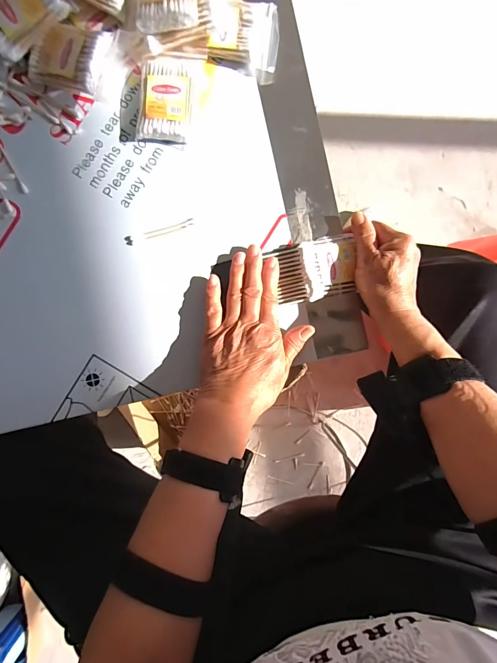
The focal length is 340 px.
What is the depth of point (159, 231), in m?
0.35
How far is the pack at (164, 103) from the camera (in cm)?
34.6
